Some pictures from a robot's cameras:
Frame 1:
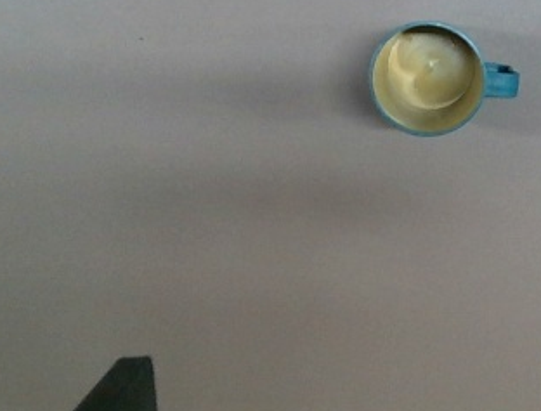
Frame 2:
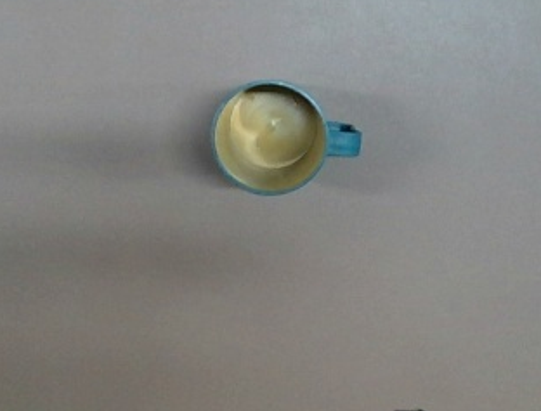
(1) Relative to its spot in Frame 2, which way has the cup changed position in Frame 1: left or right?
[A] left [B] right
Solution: [B]
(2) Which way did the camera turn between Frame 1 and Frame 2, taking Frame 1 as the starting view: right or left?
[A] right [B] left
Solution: [A]
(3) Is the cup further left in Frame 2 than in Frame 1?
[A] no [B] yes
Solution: [B]
